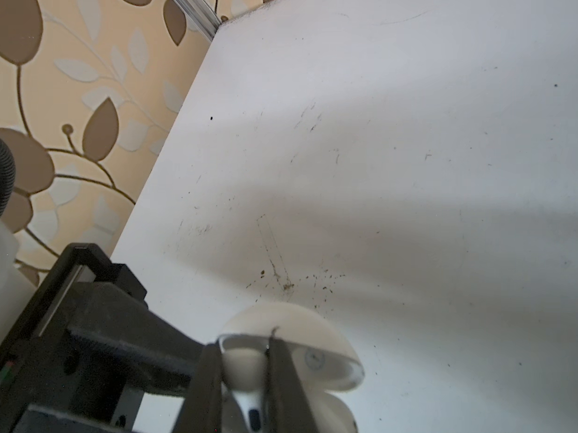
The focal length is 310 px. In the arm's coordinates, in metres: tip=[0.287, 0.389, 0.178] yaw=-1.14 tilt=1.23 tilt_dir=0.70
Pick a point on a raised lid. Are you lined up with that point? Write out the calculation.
Raised lid: pixel (293, 327)
Spot straight below the gripper: (239, 360)
Error right in the image ≈ 0.014 m
Error up in the image ≈ 0.008 m
Image right, in the arm's axes = (cos(yaw), sin(yaw)) = (cos(-1.14), sin(-1.14)) = (0.418, -0.909)
Image up, in the arm's axes = (-sin(yaw), cos(yaw)) = (0.909, 0.418)
Move = error right * image right + error up * image up = 0.014 * (0.418, -0.909) + 0.008 * (0.909, 0.418) = (0.013, -0.009) m
Goal = tip + move = (0.287, 0.389) + (0.013, -0.009) = (0.300, 0.380) m
Length of the move = sqrt(0.013^2 + (-0.009)^2) = 0.016 m
Lined up (within 0.02 m)? 0.016 < 0.02, so yes
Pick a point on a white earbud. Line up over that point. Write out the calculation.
White earbud: pixel (250, 415)
Spot straight below the gripper: (239, 360)
Error right in the image ≈ -0.001 m
Error up in the image ≈ -0.013 m
Image right, in the arm's axes = (cos(yaw), sin(yaw)) = (cos(-1.14), sin(-1.14)) = (0.418, -0.909)
Image up, in the arm's axes = (-sin(yaw), cos(yaw)) = (0.909, 0.418)
Move = error right * image right + error up * image up = -0.001 * (0.418, -0.909) + (-0.013) * (0.909, 0.418) = (-0.012, -0.005) m
Goal = tip + move = (0.287, 0.389) + (-0.012, -0.005) = (0.275, 0.384) m
Length of the move = sqrt((-0.012)^2 + (-0.005)^2) = 0.013 m
Lined up already (within 0.02 m)? 0.013 < 0.02, so yes
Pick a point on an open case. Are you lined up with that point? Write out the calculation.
Open case: pixel (334, 423)
Spot straight below the gripper: (239, 360)
Error right in the image ≈ 0.015 m
Error up in the image ≈ -0.015 m
Image right, in the arm's axes = (cos(yaw), sin(yaw)) = (cos(-1.14), sin(-1.14)) = (0.418, -0.909)
Image up, in the arm's axes = (-sin(yaw), cos(yaw)) = (0.909, 0.418)
Move = error right * image right + error up * image up = 0.015 * (0.418, -0.909) + (-0.015) * (0.909, 0.418) = (-0.007, -0.020) m
Goal = tip + move = (0.287, 0.389) + (-0.007, -0.020) = (0.280, 0.369) m
Length of the move = sqrt((-0.007)^2 + (-0.020)^2) = 0.021 m
Lined up (within 0.02 m)? 0.021 >= 0.02, so no
